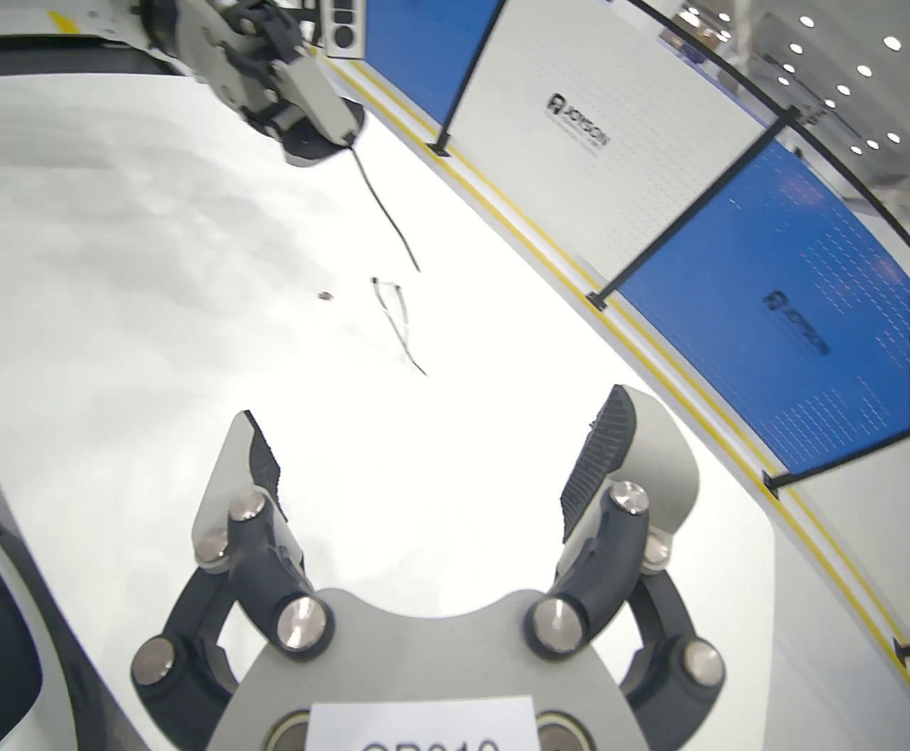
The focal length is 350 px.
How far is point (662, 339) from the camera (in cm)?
189.1
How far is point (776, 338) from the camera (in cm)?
159.5
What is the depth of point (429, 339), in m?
0.352
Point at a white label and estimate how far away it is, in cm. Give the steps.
Position in the image: (423, 722)
Edges: (308, 723), (535, 723)
Size in pixels = 535 − 308 = 227 px
True size ≈ 3.2 cm
Distance = focal length × true size ÷ size in pixels = 350 × 3.2 ÷ 227 = 4.9 cm
